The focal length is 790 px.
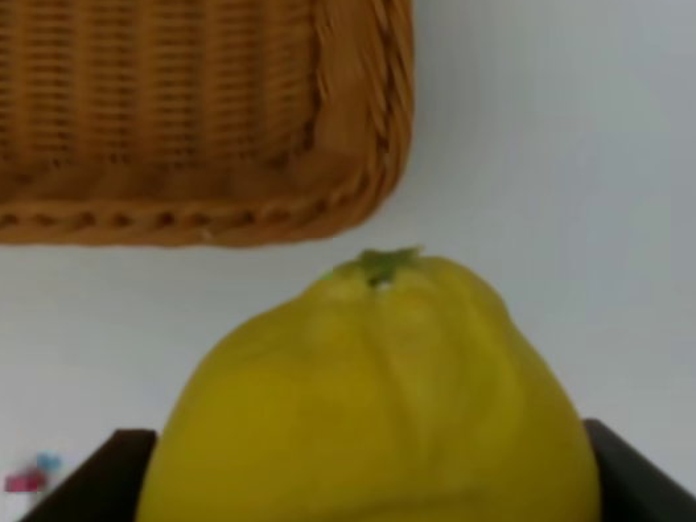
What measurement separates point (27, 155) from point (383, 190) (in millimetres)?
149

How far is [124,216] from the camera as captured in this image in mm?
256

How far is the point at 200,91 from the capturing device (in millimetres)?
316

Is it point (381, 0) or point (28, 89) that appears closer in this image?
point (381, 0)

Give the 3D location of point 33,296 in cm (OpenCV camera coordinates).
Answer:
(-12.9, 1.5, 32.7)

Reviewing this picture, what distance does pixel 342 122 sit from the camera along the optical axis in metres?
0.285

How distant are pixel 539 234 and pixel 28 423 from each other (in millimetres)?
220

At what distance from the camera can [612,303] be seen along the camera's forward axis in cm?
31.9

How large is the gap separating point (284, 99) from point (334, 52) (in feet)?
0.099

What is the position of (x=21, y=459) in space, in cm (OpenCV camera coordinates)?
(-4.3, 2.6, 10.5)

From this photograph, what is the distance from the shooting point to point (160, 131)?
12.37 inches

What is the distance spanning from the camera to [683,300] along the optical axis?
31.8 cm

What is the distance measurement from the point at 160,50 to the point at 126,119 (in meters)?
0.030

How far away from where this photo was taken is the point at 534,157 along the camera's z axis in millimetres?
323

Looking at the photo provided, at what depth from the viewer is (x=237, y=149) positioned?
12.43 inches

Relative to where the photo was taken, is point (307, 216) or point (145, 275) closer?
point (307, 216)

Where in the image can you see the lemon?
(374,431)

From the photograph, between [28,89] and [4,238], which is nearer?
[4,238]
